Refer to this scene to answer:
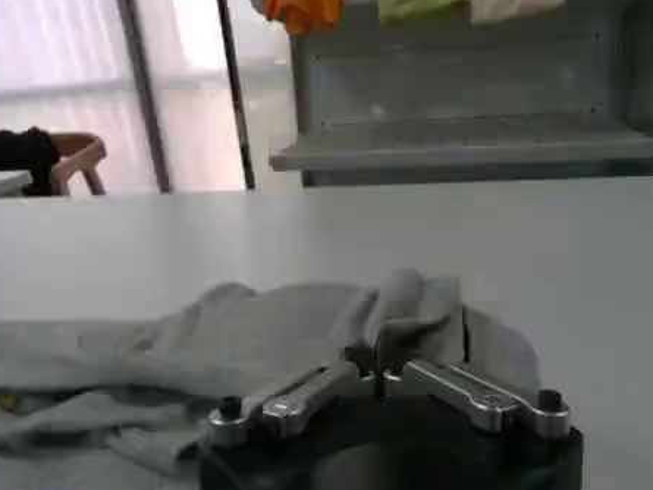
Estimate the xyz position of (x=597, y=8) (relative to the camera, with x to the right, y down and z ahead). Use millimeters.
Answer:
(724, -632, 1243)

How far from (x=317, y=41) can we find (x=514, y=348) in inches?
54.39

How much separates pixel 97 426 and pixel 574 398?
0.23m

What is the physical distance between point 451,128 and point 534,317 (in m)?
1.09

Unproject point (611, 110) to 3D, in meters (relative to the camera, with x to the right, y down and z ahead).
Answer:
(0.794, -0.374, 1.297)

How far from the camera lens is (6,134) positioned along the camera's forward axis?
1871 mm

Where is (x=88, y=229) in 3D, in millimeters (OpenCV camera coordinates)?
(-274, -18, 581)

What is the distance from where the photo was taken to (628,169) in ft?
4.02

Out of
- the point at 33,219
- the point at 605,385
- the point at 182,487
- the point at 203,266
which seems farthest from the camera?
the point at 33,219

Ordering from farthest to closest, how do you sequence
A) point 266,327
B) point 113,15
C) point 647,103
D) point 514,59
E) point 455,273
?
point 113,15
point 514,59
point 647,103
point 455,273
point 266,327

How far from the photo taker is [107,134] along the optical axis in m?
2.05

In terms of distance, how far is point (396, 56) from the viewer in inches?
55.91

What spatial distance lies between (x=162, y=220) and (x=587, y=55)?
1.26 metres

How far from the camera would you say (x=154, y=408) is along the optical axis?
9.66 inches

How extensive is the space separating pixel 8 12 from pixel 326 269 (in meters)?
2.19

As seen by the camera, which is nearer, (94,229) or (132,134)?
(94,229)

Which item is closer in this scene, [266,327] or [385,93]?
[266,327]

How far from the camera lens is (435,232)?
1.489ft

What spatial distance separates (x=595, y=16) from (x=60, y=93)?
1955 millimetres

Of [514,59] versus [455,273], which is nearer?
[455,273]

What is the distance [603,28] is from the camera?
4.121 feet

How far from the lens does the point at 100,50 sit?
1927 millimetres

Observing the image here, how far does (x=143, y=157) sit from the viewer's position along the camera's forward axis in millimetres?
2047
